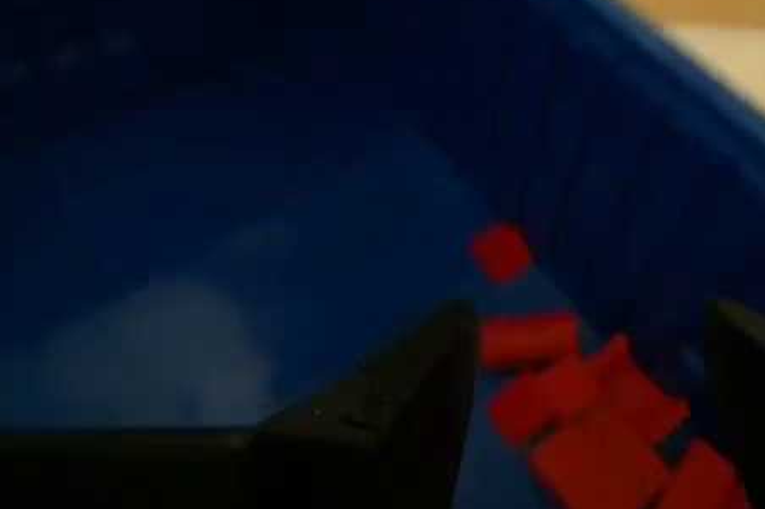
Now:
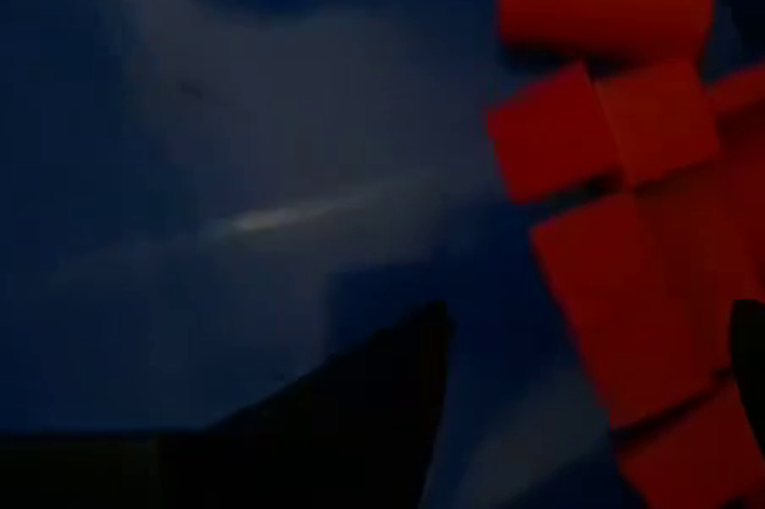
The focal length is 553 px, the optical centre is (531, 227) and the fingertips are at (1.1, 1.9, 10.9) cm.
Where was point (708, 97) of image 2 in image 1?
[587, 367]
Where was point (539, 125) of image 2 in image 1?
[514, 403]
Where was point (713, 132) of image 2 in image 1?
[594, 381]
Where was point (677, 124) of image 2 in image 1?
[577, 383]
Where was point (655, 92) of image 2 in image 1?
[563, 373]
